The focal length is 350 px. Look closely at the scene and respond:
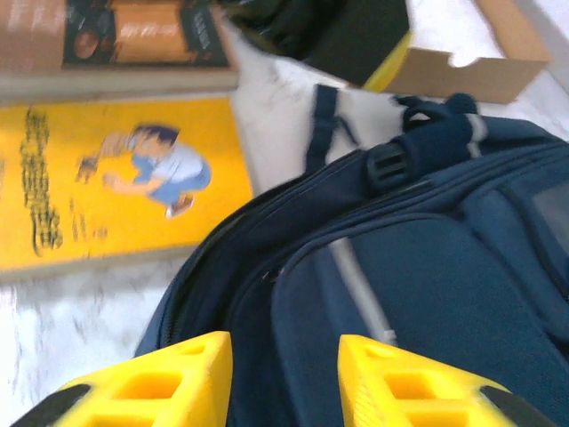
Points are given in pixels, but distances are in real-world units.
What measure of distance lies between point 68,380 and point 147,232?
0.096 meters

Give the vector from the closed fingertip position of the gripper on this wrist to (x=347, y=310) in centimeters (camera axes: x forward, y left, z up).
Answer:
(9.2, -3.3, -1.4)

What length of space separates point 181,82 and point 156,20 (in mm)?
88

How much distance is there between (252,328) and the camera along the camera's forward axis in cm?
17.9

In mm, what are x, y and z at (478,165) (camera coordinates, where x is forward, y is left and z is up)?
(272, -152, 40)

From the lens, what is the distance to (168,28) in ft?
1.111

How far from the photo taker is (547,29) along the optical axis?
18.09 inches

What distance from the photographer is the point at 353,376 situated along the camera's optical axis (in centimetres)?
7.9

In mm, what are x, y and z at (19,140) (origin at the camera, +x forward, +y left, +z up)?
(254, 194, 55)

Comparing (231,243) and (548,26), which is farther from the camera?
(548,26)

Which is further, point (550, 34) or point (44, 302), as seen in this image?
point (550, 34)

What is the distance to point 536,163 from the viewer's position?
284 mm

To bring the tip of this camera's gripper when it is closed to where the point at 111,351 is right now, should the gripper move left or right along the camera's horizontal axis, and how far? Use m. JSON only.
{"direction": "left", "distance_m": 0.105}

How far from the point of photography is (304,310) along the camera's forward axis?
180 millimetres

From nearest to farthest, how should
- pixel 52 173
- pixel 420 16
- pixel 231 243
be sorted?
pixel 231 243
pixel 52 173
pixel 420 16

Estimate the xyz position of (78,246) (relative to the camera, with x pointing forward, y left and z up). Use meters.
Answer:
(0.221, 0.131, -0.019)

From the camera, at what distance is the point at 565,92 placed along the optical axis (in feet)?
1.461

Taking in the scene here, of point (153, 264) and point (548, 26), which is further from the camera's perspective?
point (548, 26)

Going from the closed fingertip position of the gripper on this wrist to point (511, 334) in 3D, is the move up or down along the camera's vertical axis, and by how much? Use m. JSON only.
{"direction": "down", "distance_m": 0.030}

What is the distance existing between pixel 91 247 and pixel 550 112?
50.7 centimetres

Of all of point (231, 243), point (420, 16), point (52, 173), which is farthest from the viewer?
point (420, 16)

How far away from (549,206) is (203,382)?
0.294m

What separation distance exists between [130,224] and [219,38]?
0.217m

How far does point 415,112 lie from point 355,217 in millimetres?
152

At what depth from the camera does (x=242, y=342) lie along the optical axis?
17.5 centimetres

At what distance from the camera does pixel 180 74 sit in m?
0.308

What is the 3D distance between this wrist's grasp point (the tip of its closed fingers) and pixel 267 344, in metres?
0.089
